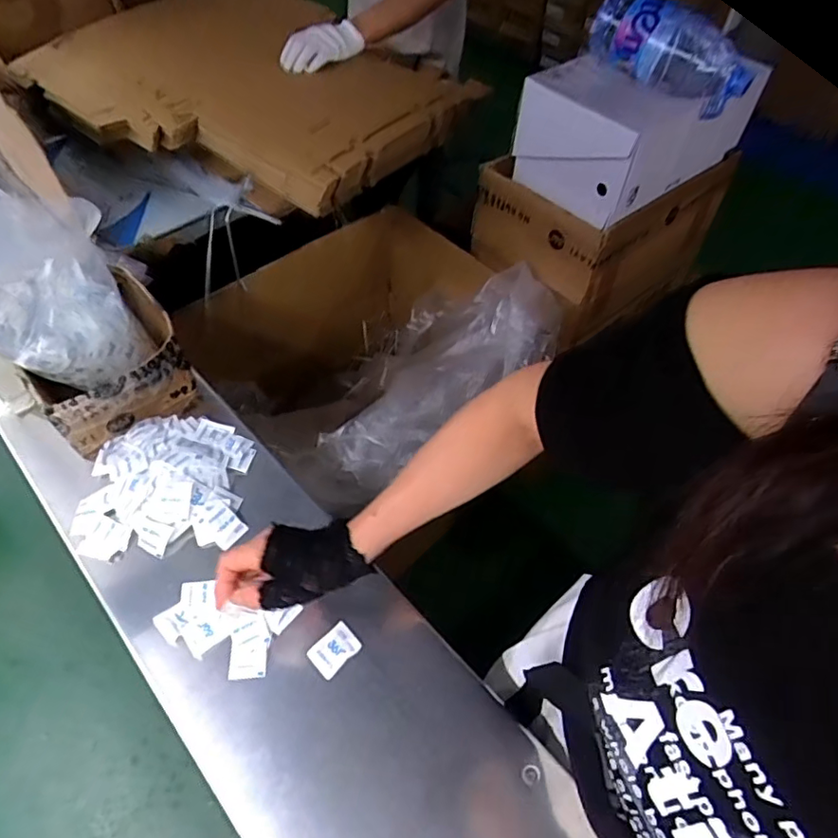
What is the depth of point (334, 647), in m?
0.55
